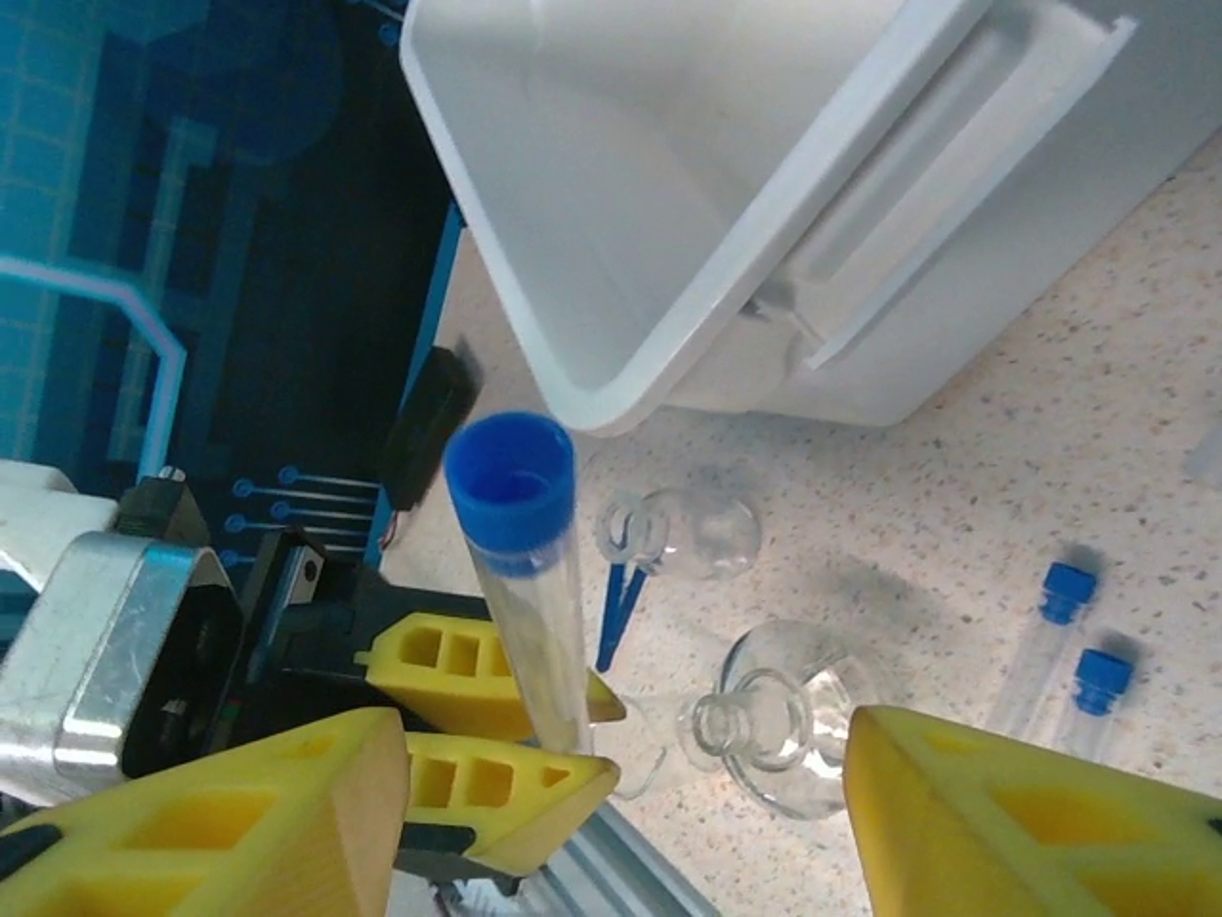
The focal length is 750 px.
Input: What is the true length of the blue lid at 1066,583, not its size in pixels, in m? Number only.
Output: 0.022
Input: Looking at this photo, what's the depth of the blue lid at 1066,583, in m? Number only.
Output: 0.264
